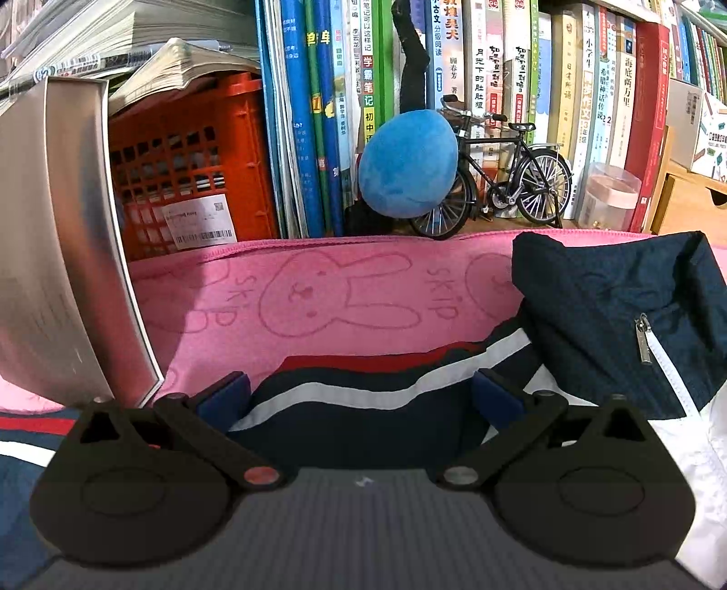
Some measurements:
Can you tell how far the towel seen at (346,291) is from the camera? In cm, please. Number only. 20.9
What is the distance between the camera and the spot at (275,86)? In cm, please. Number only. 18.8
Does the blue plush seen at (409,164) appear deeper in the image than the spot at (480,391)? yes
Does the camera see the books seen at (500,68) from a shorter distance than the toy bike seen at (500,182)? yes
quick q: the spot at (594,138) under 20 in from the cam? yes
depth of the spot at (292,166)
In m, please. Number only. 0.224
